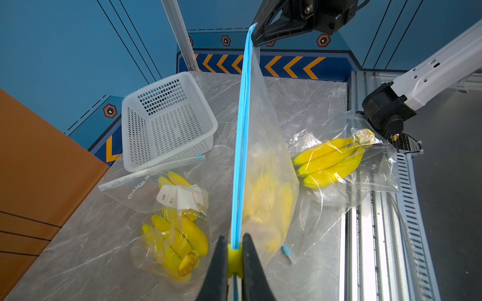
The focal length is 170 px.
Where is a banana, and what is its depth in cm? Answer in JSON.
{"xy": [322, 179], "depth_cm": 40.6}
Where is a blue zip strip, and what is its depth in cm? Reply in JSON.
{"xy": [243, 110], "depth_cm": 11.7}
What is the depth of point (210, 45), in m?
0.792
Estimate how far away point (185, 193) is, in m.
0.331
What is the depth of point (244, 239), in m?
0.089
